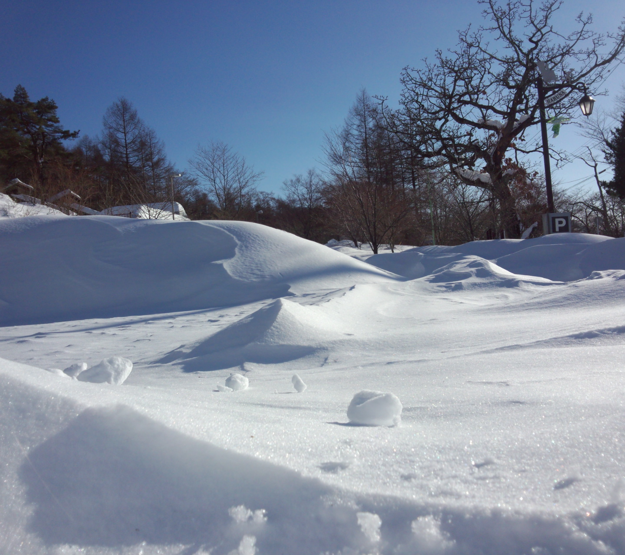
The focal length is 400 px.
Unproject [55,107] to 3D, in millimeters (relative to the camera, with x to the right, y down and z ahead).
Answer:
(-16974, -11263, 26359)

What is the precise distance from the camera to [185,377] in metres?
2.35

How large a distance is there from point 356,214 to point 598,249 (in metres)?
8.79

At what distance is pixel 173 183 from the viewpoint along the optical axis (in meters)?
23.1

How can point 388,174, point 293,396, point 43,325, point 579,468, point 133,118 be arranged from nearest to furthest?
point 579,468 → point 293,396 → point 43,325 → point 388,174 → point 133,118

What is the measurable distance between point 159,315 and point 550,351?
160 inches

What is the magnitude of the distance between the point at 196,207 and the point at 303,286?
77.5ft

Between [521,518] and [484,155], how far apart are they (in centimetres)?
1536

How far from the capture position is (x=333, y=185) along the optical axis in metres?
15.9

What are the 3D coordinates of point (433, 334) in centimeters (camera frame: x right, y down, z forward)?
(84, 39, 277)

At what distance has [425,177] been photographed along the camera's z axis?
1450 centimetres

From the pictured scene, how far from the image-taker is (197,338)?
11.1 feet

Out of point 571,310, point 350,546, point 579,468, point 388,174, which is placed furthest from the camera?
point 388,174

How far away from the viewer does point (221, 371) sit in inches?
96.4

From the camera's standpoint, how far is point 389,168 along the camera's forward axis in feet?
53.1

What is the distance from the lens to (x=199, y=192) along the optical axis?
27219mm

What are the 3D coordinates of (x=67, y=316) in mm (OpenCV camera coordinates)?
(-2993, 481, 4879)

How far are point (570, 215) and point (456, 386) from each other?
30.9 feet

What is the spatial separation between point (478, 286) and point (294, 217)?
87.7 ft

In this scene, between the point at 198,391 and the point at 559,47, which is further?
the point at 559,47

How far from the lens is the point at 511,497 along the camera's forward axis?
23.8 inches

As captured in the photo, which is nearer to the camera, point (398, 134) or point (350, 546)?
point (350, 546)

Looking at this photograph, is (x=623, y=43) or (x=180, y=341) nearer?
(x=180, y=341)
